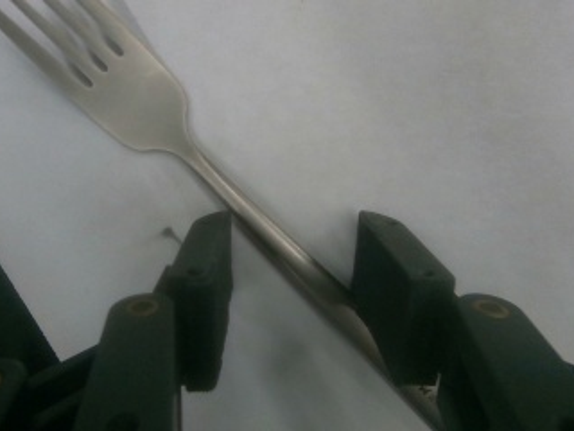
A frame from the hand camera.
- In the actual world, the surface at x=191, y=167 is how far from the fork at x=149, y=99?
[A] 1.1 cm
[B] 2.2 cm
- B
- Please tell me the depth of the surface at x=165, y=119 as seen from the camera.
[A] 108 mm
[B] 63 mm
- A
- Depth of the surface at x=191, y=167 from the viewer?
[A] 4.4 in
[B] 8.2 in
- A
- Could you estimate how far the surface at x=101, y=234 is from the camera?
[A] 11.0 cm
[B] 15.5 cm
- A
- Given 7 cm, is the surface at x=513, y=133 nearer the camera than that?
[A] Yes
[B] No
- B
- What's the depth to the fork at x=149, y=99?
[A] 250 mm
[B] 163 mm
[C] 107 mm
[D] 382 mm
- C
